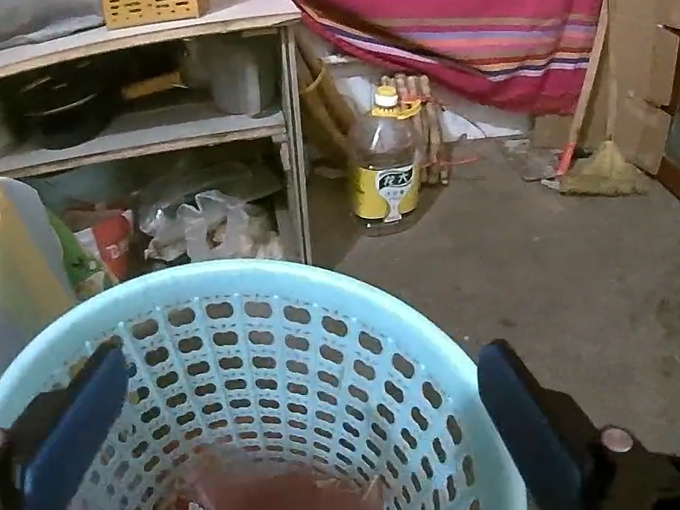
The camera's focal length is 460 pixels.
Looking at the bottle at (383, 142), would the blue basket at (284, 361) have to come closer to the camera or go farther from it to end up there?
Answer:
farther
vertically in the picture, does the bottle at (383, 142) go down or up to reach the blue basket at (284, 361)?
Answer:
down
Is a finger opening of 20 cm wide enough for the bottle at (383, 142)?
Answer:
yes
